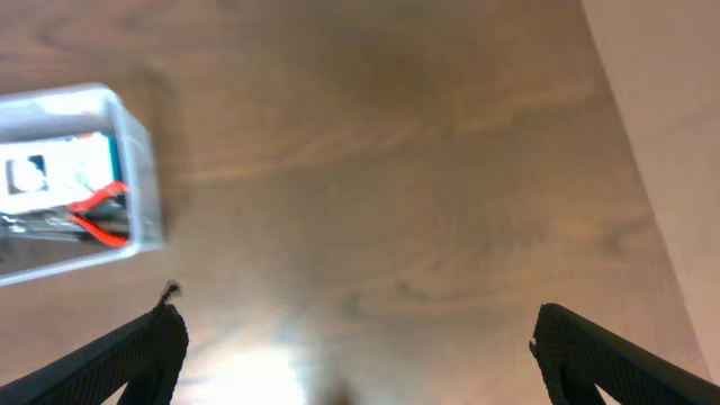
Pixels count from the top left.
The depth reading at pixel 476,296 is 19.4 in.
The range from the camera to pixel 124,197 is 17.6 in.
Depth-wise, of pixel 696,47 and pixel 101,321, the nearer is pixel 101,321.
